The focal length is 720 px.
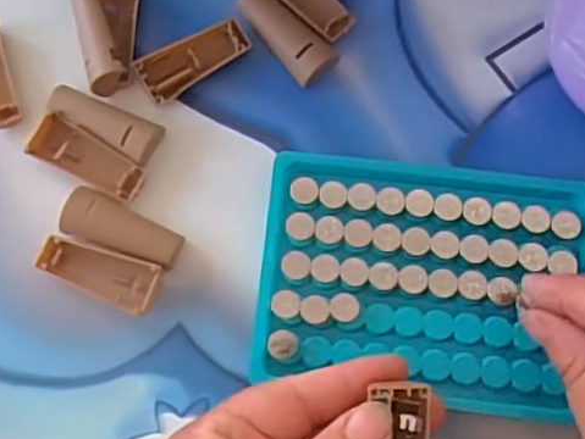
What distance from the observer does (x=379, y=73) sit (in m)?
0.319

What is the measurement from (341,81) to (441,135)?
50 mm

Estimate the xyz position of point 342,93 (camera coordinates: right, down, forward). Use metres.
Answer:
(0.022, -0.055, 0.317)

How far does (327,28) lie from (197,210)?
97 mm

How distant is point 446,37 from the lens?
1.060ft

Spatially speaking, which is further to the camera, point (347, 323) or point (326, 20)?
point (326, 20)

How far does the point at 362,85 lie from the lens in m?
0.318

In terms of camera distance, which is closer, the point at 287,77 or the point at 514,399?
the point at 514,399

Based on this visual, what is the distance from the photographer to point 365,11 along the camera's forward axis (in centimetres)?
32.5

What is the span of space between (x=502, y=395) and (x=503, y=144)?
105 mm

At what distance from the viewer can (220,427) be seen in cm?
23.9

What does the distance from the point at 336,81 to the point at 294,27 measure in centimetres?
2.9

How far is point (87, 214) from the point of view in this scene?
11.52 inches

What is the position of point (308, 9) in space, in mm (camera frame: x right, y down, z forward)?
(7, -92, 315)

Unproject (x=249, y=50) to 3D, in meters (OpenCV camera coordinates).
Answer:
(-0.019, -0.074, 0.316)

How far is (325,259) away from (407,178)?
0.159ft

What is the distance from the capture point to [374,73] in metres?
0.320

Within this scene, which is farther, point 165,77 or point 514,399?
point 165,77

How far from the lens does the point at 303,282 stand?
284 millimetres

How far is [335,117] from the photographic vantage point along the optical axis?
1.029 ft

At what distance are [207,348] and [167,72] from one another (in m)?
0.118
